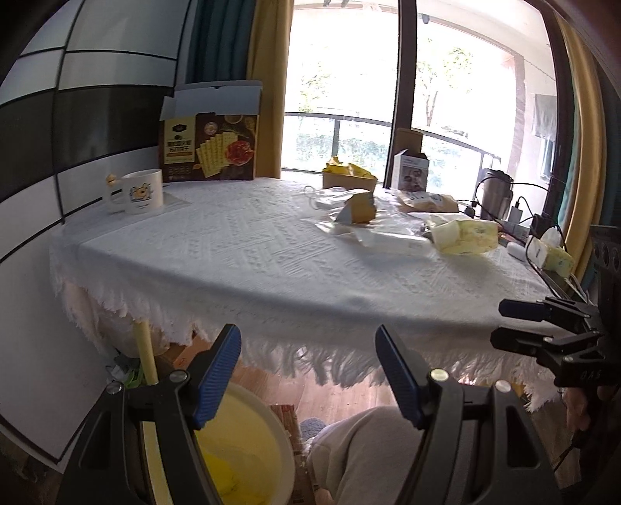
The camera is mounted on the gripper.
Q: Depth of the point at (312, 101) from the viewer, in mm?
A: 2049 millimeters
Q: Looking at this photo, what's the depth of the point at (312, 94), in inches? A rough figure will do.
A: 79 inches
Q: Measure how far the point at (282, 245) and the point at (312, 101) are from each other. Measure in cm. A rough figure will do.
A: 239 centimeters
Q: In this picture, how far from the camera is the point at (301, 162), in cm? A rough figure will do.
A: 241 centimeters
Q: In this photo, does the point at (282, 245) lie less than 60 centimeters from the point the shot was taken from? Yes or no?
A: yes
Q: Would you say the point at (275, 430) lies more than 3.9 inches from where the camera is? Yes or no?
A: yes
